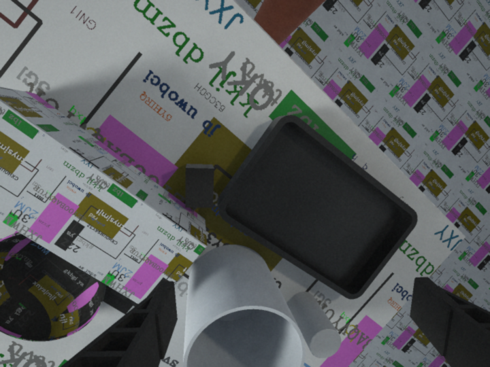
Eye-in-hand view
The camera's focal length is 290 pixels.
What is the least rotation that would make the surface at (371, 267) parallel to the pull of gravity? 0 degrees.
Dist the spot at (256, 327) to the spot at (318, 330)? 2.7 inches.
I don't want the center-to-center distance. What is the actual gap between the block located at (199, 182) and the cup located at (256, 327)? 2.2 inches.
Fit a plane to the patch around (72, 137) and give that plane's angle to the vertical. 0 degrees.
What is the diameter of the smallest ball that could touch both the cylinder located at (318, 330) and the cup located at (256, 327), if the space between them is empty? 1.2 inches.
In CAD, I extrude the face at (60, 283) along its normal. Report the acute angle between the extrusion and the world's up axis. 0 degrees.
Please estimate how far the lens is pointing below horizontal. 75 degrees.
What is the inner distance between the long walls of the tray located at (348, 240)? 4.5 inches.
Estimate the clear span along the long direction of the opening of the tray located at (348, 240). 7.6 inches.
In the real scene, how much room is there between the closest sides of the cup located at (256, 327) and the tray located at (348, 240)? 0.7 inches.
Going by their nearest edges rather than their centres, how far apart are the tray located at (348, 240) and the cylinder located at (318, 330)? 1.0 inches.
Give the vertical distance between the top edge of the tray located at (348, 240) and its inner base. 0.7 inches.
